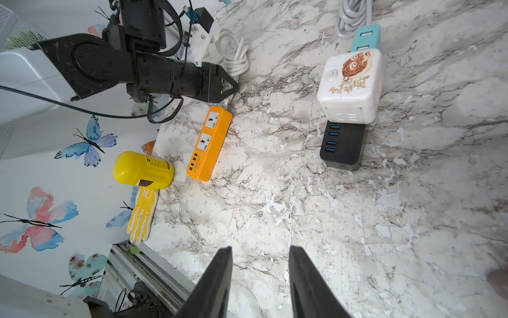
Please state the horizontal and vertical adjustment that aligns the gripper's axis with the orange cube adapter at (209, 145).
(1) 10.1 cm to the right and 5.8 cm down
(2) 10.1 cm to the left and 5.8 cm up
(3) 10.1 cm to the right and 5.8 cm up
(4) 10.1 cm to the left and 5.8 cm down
4

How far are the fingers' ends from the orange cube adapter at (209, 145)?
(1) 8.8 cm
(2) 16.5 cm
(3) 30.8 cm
3

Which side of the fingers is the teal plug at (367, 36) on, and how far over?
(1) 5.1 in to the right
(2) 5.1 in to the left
1

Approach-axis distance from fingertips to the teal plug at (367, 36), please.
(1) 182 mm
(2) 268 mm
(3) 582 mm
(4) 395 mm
1

